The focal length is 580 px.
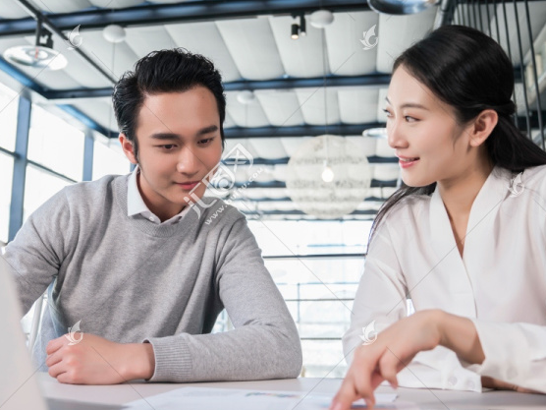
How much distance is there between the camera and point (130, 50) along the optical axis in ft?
15.7

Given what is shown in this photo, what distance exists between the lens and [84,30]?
4.19m

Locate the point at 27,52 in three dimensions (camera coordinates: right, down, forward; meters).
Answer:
(-1.48, -0.92, 3.35)

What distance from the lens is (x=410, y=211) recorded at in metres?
1.49

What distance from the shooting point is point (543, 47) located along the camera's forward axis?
4.65 m

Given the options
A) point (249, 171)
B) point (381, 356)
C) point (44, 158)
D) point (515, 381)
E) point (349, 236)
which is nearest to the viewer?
point (381, 356)

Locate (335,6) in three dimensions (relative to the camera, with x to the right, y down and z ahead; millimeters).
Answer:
(418, -1341, 3907)

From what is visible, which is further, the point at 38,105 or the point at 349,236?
the point at 349,236

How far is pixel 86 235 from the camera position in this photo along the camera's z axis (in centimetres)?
142

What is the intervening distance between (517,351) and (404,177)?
67cm

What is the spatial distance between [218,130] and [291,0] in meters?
2.71

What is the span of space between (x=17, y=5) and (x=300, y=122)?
3.47 metres

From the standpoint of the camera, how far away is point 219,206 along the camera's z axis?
5.03 feet

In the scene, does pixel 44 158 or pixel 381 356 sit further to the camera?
pixel 44 158

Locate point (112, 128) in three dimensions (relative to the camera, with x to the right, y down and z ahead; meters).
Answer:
(-2.00, -0.95, 7.01)

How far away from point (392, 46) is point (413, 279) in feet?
12.0

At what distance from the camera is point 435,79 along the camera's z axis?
136 cm

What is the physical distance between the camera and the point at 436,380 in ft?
3.46

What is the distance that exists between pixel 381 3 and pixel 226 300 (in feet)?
6.55

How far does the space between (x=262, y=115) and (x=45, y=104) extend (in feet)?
7.74

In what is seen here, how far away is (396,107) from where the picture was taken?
142 centimetres

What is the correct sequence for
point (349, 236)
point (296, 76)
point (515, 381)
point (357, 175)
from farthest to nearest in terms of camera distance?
1. point (349, 236)
2. point (296, 76)
3. point (357, 175)
4. point (515, 381)

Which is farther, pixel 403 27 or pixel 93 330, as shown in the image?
pixel 403 27
